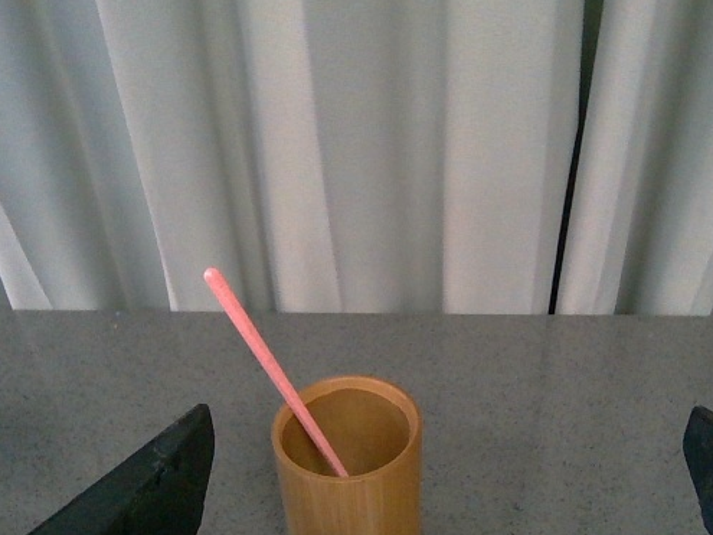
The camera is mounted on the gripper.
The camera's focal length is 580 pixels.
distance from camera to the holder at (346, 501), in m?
around 0.278 m
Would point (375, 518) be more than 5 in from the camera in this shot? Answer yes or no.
yes
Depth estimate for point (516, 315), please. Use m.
around 0.625 m
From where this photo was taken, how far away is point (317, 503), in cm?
around 28.3 cm
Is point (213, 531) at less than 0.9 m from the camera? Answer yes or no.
yes
